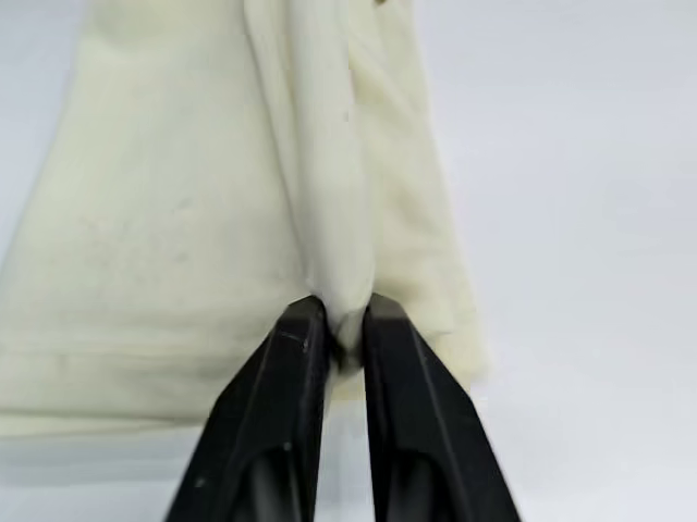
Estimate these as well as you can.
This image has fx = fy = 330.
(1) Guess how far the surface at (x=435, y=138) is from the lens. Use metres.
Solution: 0.14 m
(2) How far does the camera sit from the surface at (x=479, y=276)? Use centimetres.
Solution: 12 cm
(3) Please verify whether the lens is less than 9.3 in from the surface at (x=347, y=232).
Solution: yep
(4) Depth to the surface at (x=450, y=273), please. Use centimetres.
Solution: 11 cm
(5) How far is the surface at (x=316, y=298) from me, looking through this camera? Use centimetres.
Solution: 8 cm
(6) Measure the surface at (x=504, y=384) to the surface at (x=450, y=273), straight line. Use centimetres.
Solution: 4 cm
